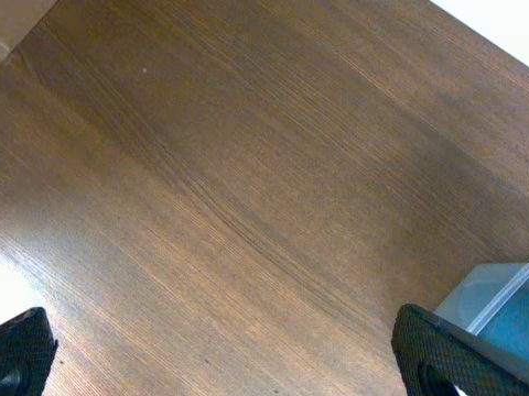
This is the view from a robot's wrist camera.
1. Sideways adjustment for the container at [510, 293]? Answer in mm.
252 millimetres to the right
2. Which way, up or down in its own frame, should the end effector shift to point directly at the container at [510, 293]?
down
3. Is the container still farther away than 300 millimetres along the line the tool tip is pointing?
no
